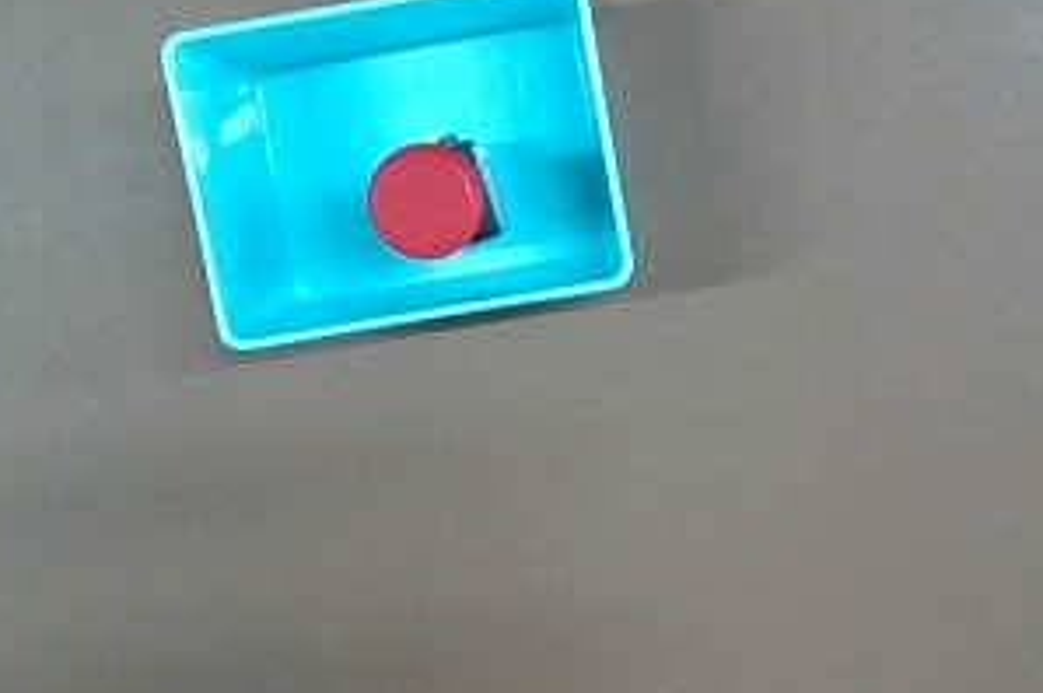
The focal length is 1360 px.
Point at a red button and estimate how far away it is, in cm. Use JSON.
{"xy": [425, 201], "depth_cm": 45.0}
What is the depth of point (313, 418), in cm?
54.0
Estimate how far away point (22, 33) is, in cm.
52.0
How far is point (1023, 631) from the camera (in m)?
0.548
